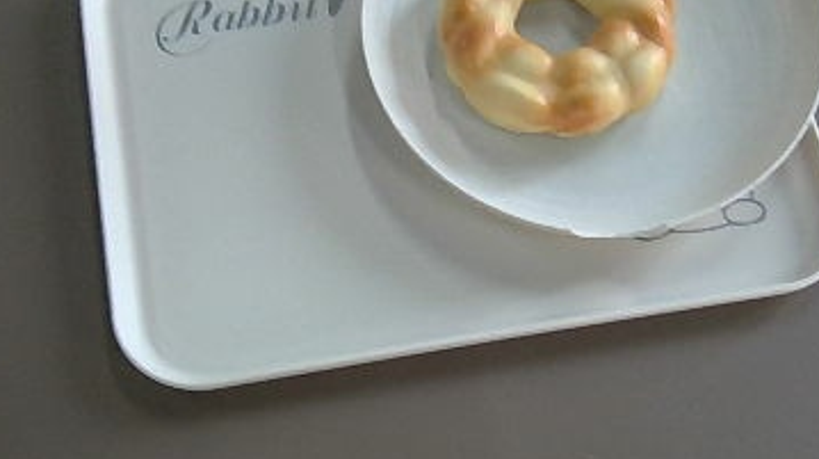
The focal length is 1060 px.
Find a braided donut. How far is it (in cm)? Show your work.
Location: (530, 90)
Endpoints: (439, 27), (671, 27)
Apparent span = 671 - 439 = 232 px
Physical span ~ 9.8 cm
Distance = focal length * physical span / apparent span = 1060 * 9.8 / 232 = 44.8 cm
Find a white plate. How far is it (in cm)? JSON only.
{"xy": [733, 108], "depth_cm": 46.1}
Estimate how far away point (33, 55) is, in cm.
47.1
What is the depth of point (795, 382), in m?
0.433
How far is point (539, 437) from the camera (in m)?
0.422
